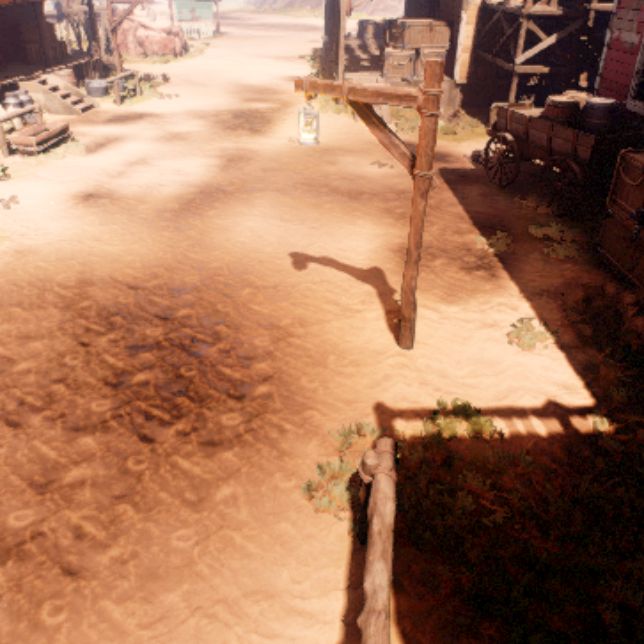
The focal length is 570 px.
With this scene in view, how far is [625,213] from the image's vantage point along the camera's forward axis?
8.48m

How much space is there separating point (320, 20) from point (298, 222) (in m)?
46.3

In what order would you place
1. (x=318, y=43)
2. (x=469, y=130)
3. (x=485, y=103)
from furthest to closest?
(x=318, y=43)
(x=485, y=103)
(x=469, y=130)

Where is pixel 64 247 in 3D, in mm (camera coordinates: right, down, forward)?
(-4205, -1272, 9342)

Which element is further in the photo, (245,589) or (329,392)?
(329,392)

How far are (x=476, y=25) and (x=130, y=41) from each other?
18.2 meters

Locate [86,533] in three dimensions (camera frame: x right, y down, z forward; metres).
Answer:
(-1.93, 1.69, 4.92)

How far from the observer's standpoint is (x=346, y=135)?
15.5 metres

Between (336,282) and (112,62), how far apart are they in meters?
21.8

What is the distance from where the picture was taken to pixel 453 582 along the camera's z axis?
179 inches

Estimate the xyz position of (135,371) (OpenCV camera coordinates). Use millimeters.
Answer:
(-2130, 528, 6675)

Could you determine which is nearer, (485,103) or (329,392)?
(329,392)

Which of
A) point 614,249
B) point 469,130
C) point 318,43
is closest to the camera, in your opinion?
point 614,249

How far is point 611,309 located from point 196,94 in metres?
17.2

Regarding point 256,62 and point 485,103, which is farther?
point 256,62

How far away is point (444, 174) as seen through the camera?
1281 cm

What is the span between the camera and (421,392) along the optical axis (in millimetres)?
6381

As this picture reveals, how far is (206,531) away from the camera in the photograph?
16.2ft

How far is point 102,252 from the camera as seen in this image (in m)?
9.19

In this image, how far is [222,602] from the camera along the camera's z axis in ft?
14.6

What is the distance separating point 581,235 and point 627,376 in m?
4.09

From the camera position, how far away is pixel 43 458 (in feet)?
18.3

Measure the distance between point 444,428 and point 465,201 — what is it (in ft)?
22.3
